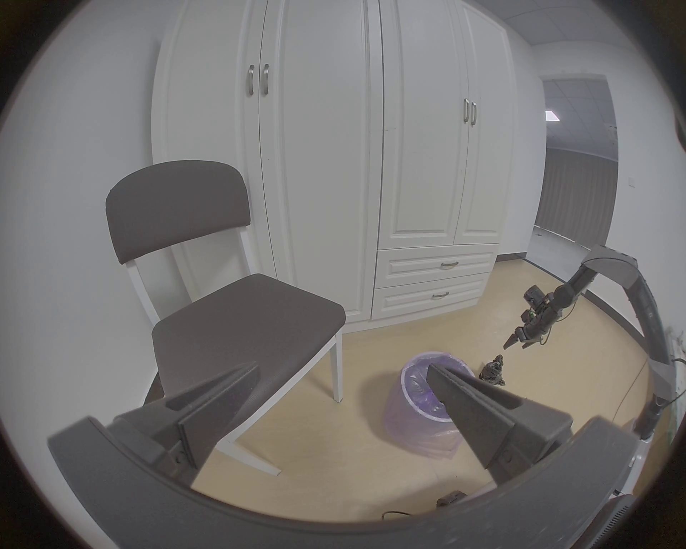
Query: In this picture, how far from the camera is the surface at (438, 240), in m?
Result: 0.763 m or so.
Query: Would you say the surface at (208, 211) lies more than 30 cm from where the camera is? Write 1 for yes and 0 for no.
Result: 1
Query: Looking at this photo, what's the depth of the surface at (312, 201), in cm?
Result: Maybe 58.8 cm.
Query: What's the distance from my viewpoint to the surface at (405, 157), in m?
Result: It's about 0.573 m away.
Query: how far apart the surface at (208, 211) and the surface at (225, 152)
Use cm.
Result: Roughly 21.3 cm in a straight line.
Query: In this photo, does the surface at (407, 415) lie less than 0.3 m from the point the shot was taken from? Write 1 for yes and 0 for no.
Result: 0
